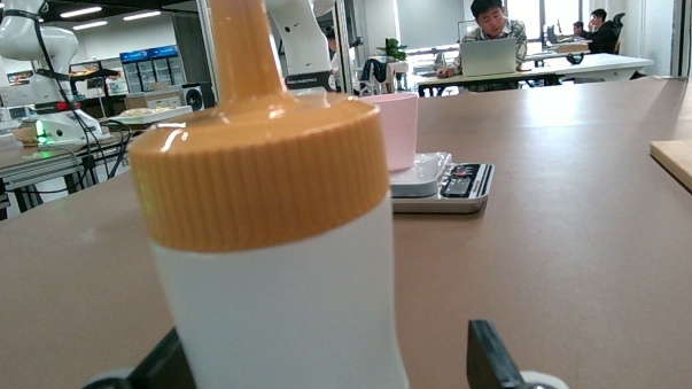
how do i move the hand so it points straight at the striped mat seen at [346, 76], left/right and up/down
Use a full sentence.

I'd need a view that shows the striped mat, and this one doesn't.

Where in the image can you see the bottle?

[277, 269]

